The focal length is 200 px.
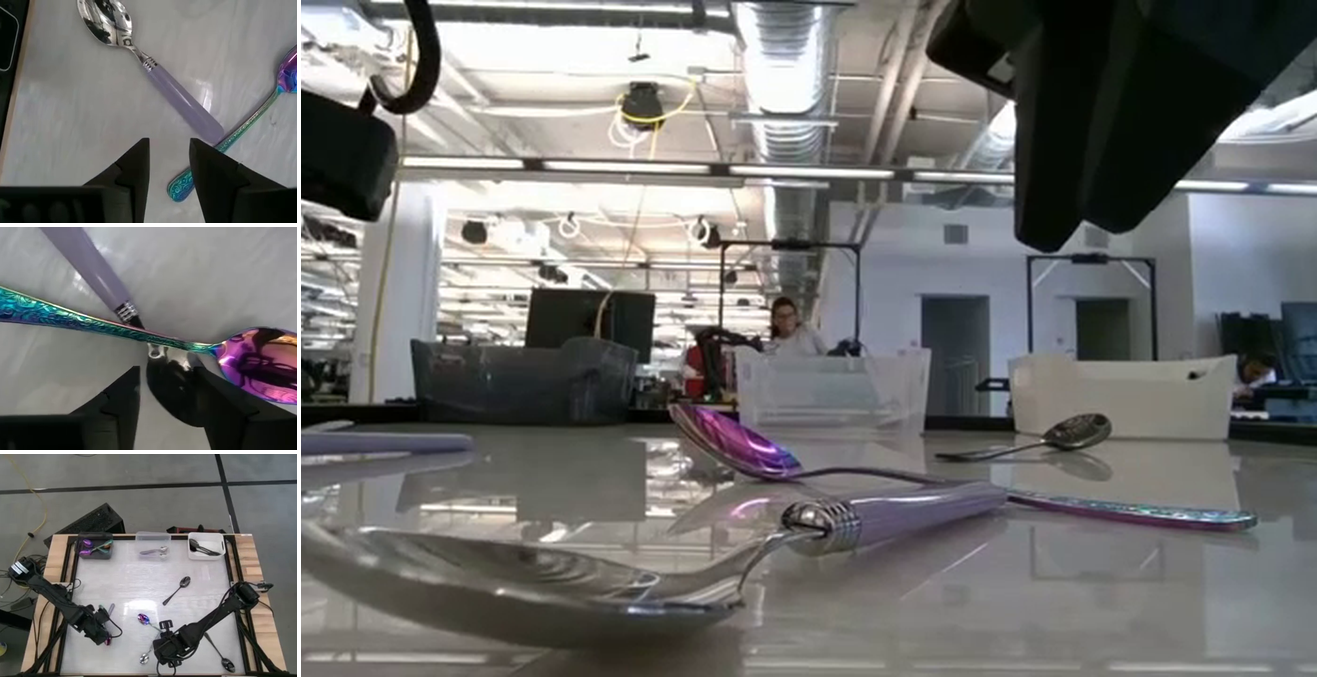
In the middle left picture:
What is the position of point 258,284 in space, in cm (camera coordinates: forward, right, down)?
(12.4, 6.8, -3.4)

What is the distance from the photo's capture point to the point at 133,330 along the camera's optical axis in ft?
0.349

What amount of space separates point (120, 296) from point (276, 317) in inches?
3.97

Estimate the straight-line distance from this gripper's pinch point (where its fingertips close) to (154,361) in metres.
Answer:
0.010

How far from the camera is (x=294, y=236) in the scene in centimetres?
12.1

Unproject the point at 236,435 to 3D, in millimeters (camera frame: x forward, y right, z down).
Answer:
(64, 28, 31)

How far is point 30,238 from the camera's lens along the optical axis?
103 mm

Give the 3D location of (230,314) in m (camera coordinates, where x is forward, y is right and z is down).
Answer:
(0.125, 0.051, -0.015)

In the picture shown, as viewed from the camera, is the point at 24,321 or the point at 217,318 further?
the point at 217,318

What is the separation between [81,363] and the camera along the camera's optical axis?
0.116 meters

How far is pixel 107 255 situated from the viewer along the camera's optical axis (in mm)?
110

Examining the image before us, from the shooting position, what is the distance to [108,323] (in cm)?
10.6

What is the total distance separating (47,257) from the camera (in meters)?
0.103

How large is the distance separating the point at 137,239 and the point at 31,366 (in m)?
0.093

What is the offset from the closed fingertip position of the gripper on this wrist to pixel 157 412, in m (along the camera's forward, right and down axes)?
(0.017, -0.004, 0.027)

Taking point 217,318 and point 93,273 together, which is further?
point 217,318

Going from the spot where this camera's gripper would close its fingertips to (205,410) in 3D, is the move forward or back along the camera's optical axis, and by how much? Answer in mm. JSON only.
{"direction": "back", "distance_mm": 21}

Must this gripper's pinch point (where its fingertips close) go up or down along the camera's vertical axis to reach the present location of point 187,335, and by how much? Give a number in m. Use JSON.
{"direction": "up", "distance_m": 0.022}

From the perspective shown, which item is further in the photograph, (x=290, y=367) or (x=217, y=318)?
(x=217, y=318)

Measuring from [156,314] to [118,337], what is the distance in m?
0.026

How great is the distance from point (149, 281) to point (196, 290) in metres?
0.029

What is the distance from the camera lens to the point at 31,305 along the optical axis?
99 millimetres

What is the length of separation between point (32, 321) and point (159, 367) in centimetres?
7.0

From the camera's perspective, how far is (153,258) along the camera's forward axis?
113 mm

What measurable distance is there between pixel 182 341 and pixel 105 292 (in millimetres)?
49
